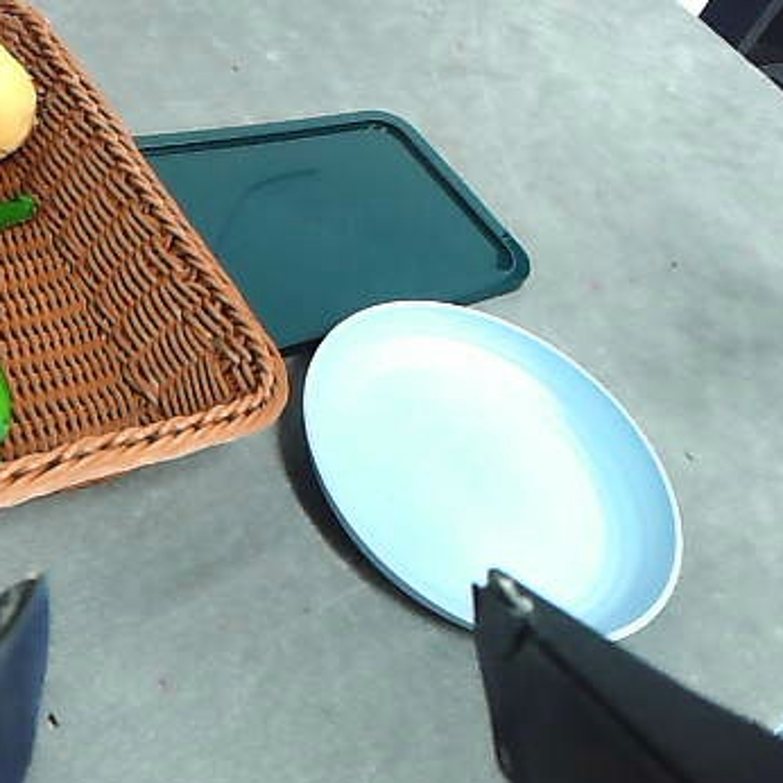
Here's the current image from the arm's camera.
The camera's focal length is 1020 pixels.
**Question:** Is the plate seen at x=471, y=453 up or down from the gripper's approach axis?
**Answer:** Down.

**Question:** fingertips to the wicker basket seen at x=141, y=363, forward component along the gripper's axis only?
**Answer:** 0.320 metres.

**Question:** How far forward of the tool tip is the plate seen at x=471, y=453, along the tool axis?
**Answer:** 0.367 metres.

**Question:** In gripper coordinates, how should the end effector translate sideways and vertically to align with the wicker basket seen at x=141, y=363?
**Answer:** Left 0.056 metres, down 0.073 metres.

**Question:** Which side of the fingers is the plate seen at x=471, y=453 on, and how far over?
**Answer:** Right 0.105 metres.

